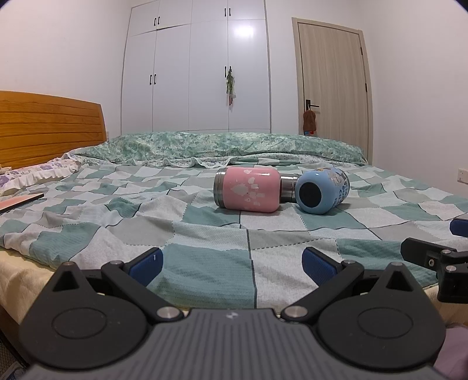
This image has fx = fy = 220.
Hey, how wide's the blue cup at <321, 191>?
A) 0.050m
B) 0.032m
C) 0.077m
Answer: C)
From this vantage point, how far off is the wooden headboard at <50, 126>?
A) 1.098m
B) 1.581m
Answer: A)
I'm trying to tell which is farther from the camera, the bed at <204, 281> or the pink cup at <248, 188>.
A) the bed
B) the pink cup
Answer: B)
